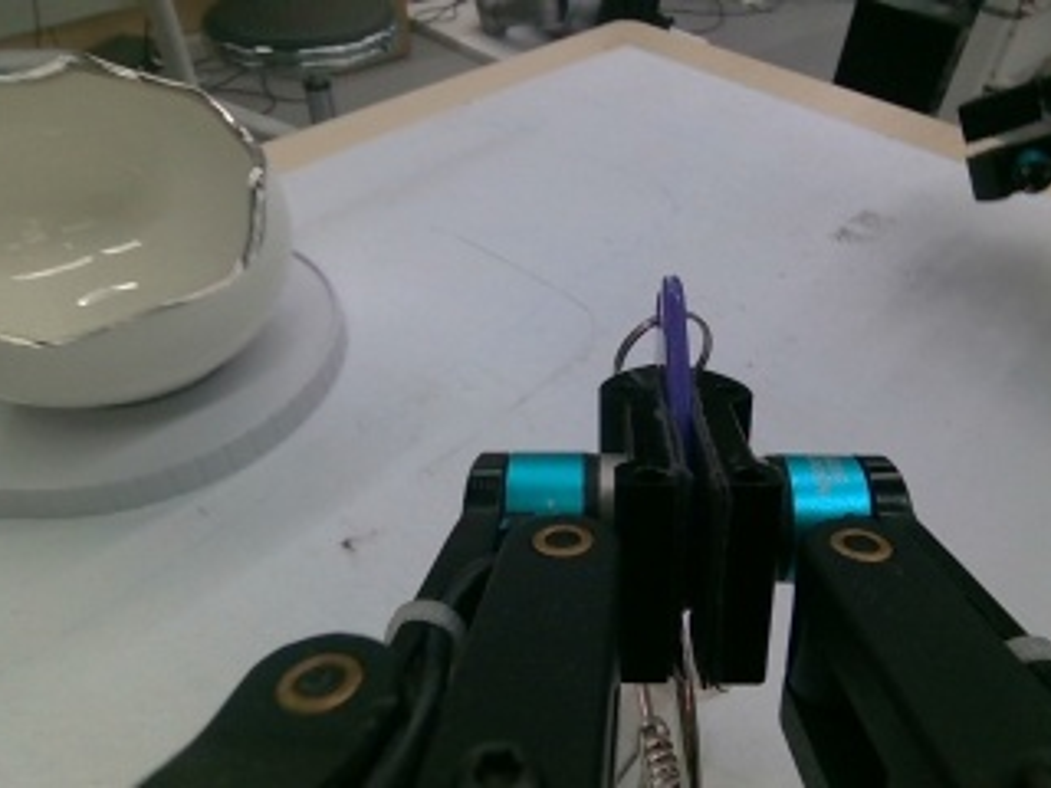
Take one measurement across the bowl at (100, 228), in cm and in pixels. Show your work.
Physical span: about 12.9 cm
Edge pixels: (96, 60), (96, 405)
Span in the image = 405 - 60 = 345 px
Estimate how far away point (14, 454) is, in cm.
25.6
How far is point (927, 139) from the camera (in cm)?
56.7
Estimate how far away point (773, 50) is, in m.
2.567
